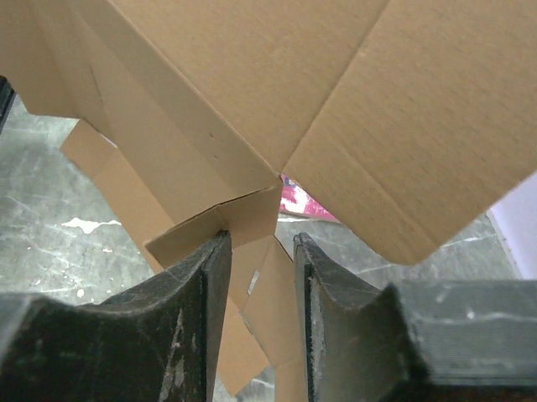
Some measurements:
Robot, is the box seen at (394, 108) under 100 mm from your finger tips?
yep
